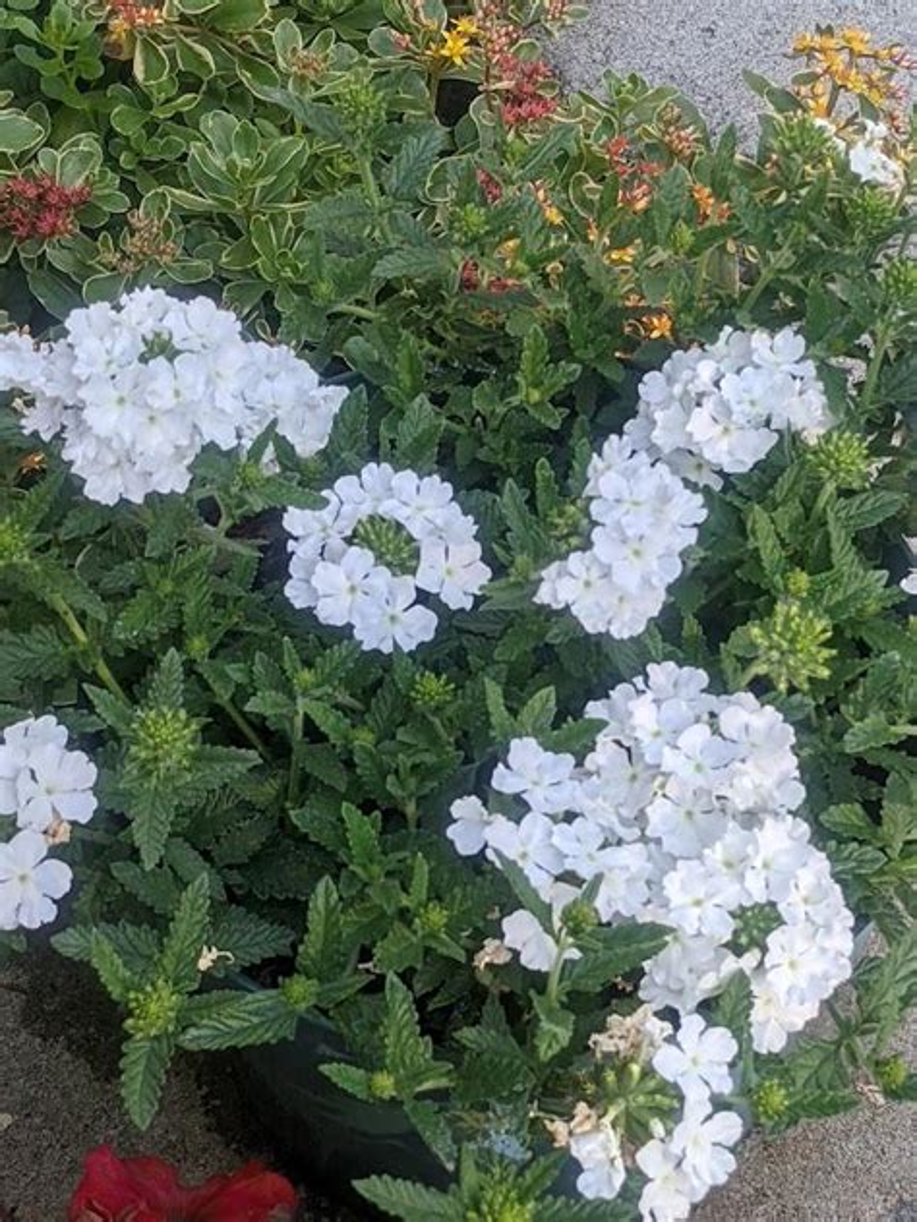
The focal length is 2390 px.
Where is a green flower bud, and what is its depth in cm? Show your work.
Location: (792, 646)
Opposite edges: (784, 600), (801, 691)
Apparent size = sqrt((801 - 784)^2 + (691 - 600)^2) = 93 px
Physical size ≈ 3.3 cm
Distance from the camera = focal length * physical size / apparent size = 2390 * 3.3 / 93 = 84.8 cm
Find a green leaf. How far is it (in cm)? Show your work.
Location: (244, 1023)
Opposite edges: (182, 1041), (295, 1012)
Apparent size = sqrt((295 - 182)^2 + (1041 - 1012)^2) = 117 px
Physical size ≈ 4.0 cm
Distance from the camera = focal length * physical size / apparent size = 2390 * 4.0 / 117 = 81.7 cm
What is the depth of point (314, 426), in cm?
92.4
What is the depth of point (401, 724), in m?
0.916
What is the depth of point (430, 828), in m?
0.901
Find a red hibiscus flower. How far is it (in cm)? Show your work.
Location: (175, 1199)
Opposite edges: (76, 1190), (295, 1199)
Apparent size = sqrt((295 - 76)^2 + (1199 - 1190)^2) = 219 px
Physical size ≈ 8.4 cm
Distance from the camera = focal length * physical size / apparent size = 2390 * 8.4 / 219 = 91.7 cm
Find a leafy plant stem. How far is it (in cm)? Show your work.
Location: (88, 646)
Opposite edges: (53, 594), (124, 700)
Apparent size = sqrt((124 - 53)^2 + (700 - 594)^2) = 128 px
Physical size ≈ 4.8 cm
Distance from the camera = focal length * physical size / apparent size = 2390 * 4.8 / 128 = 89.6 cm
